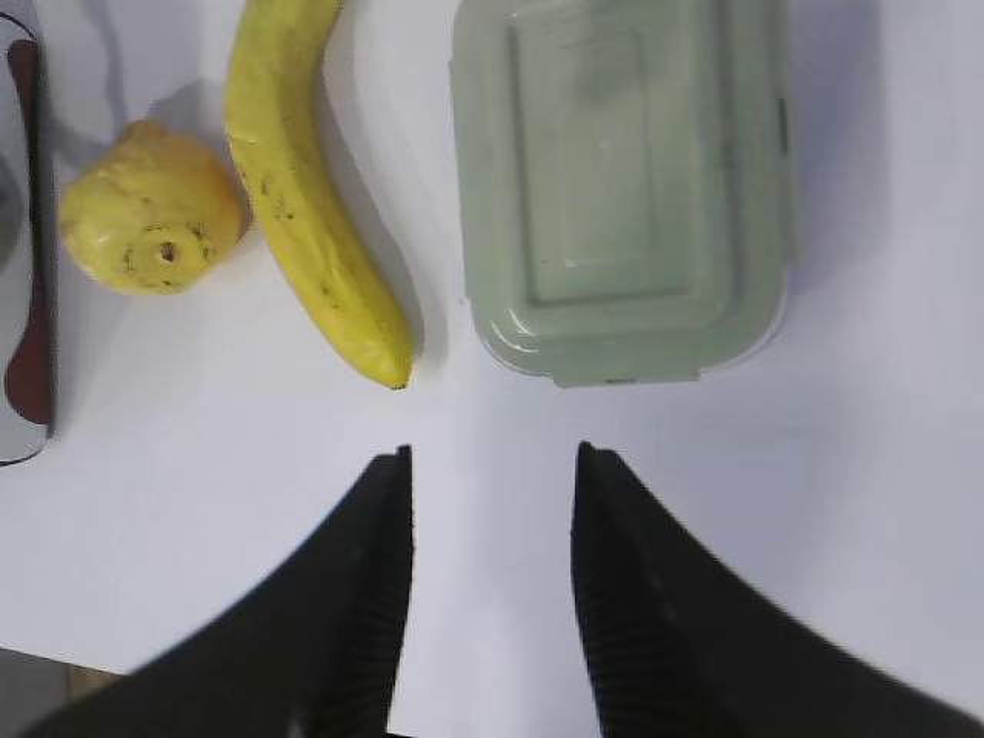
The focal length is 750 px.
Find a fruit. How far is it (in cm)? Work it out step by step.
Pixel: (151, 229)
Endpoints: (93, 278), (214, 155)
Size in pixels = sqrt((214 - 93)^2 + (278 - 155)^2) = 173 px
Physical size ≈ 7.4 cm
Depth = focal length * physical size / size in pixels = 750 * 7.4 / 173 = 32.1 cm
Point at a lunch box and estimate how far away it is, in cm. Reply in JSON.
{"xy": [624, 185], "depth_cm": 23.7}
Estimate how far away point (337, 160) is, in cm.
34.4
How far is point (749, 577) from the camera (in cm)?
28.5
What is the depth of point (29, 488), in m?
0.427
